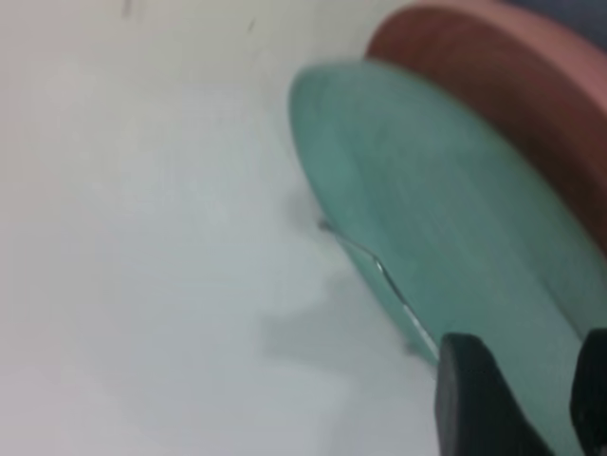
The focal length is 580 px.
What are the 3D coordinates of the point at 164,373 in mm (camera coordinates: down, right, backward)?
(82, -78, -337)

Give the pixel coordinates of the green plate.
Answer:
(445, 209)

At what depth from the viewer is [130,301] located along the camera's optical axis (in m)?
0.34

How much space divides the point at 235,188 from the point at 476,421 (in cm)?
26.0

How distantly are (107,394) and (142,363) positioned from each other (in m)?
0.03

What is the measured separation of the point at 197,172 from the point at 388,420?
0.603ft

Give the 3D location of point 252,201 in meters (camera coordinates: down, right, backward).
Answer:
(-0.018, -0.027, -0.337)

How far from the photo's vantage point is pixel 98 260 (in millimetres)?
334

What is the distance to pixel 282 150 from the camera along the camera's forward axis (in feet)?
1.11

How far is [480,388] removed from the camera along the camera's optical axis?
100 millimetres

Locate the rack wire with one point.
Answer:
[384, 275]

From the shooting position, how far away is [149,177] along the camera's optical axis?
334mm

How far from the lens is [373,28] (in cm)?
33.8

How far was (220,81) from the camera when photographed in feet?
1.10

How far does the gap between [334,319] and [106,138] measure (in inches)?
6.62

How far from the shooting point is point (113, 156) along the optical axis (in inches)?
13.08
